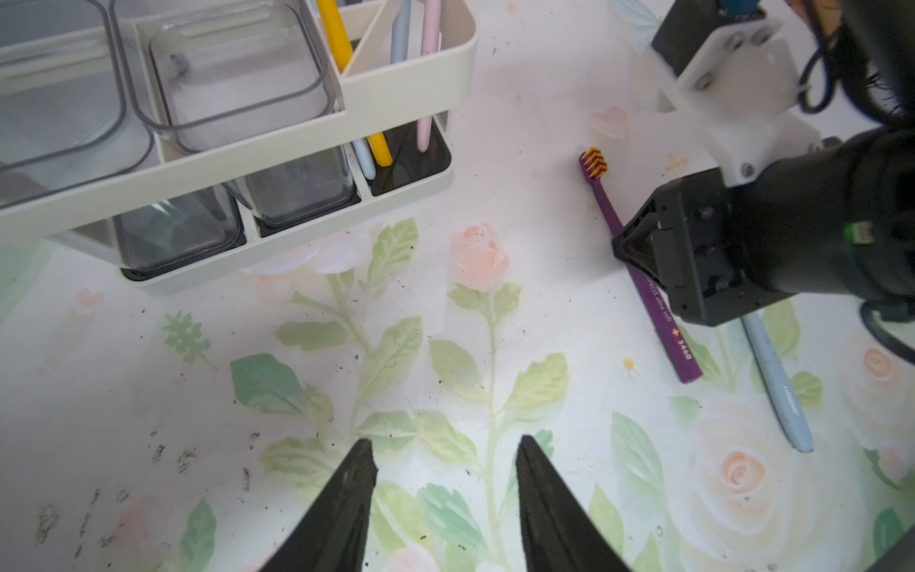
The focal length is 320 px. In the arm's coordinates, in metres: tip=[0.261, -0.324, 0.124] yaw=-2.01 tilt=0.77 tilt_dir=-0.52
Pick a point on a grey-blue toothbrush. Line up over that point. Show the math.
Grey-blue toothbrush: pixel (789, 412)
Where the gripper would land: (433, 417)
Gap right in the picture ≈ 0.248 m
Gap up in the picture ≈ 0.001 m
Picture right, in the arm's axes = (cos(yaw), sin(yaw)) = (cos(-2.01), sin(-2.01)) = (-0.425, -0.905)
Picture up, in the arm's axes = (-sin(yaw), cos(yaw)) = (0.905, -0.425)
Move = gap right × picture right + gap up × picture up = 0.248 × (-0.425, -0.905) + 0.001 × (0.905, -0.425) = (-0.104, -0.225) m
Target = tip + move = (0.261, -0.324) + (-0.104, -0.225) = (0.157, -0.549) m
Distance to move = √((-0.104)² + (-0.225)²) = 0.248 m
Lined up before the move (within 0.02 m)? 0.248 ≥ 0.02, so no
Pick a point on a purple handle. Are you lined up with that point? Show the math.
Purple handle: pixel (681, 356)
Where the gripper would land: (433, 417)
Gap right in the picture ≈ 0.178 m
Gap up in the picture ≈ 0.036 m
Picture right, in the arm's axes = (cos(yaw), sin(yaw)) = (cos(-2.01), sin(-2.01)) = (-0.425, -0.905)
Picture up, in the arm's axes = (-sin(yaw), cos(yaw)) = (0.905, -0.425)
Move = gap right × picture right + gap up × picture up = 0.178 × (-0.425, -0.905) + 0.036 × (0.905, -0.425) = (-0.043, -0.176) m
Target = tip + move = (0.261, -0.324) + (-0.043, -0.176) = (0.218, -0.500) m
Distance to move = √((-0.043)² + (-0.176)²) = 0.181 m
Lined up (within 0.02 m)? 0.181 ≥ 0.02, so no
